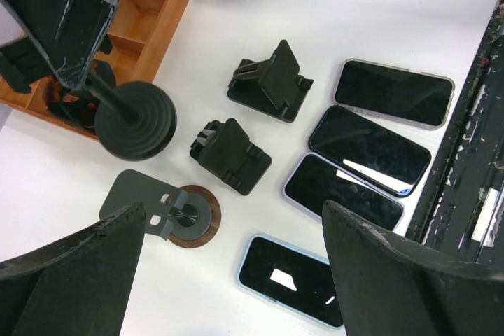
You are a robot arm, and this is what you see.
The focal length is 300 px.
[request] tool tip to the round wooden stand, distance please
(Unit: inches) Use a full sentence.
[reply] The separation between the fingertips and the round wooden stand measures 12.0 inches.
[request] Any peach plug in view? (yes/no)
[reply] no
